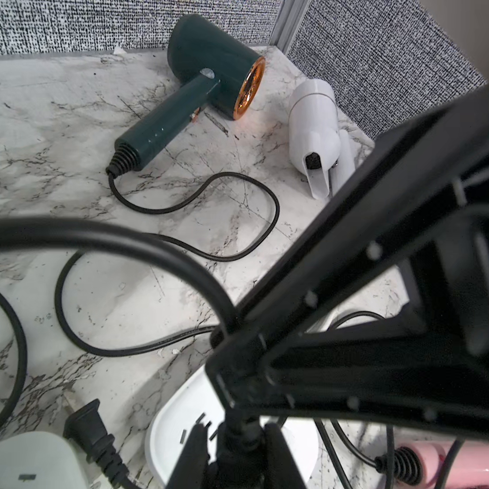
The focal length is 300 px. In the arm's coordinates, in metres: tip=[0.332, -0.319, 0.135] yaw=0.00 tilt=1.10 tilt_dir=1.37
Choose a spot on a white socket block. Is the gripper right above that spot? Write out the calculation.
White socket block: pixel (176, 426)
Where the gripper would land: (228, 438)
Error right in the image ≈ 0.001 m
Error up in the image ≈ 0.015 m
Image right, in the arm's axes = (cos(yaw), sin(yaw)) = (cos(0.00), sin(0.00)) = (1.000, 0.000)
Image up, in the arm's axes = (-sin(yaw), cos(yaw)) = (0.000, 1.000)
Move = error right × image right + error up × image up = 0.001 × (1.000, 0.000) + 0.015 × (0.000, 1.000) = (0.001, 0.015) m
New position = tip + move = (0.332, -0.319) + (0.001, 0.015) = (0.333, -0.304) m
Distance to move = √(0.001² + 0.015²) = 0.015 m
Lined up (within 0.02 m)? 0.015 < 0.02, so yes
